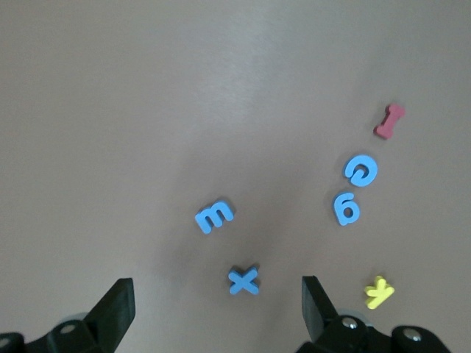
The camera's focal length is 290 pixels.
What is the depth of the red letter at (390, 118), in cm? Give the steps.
Actual size ~ 3.6 cm
Edges: (380, 137), (399, 104)
Apparent size = sqrt((399 - 380)**2 + (137 - 104)**2) = 38 px
Distance = focal length * actual size / apparent size = 290 * 3.6 / 38 = 27.5 cm
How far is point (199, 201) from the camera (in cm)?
30.2
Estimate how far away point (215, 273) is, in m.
0.314
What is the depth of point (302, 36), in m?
0.274
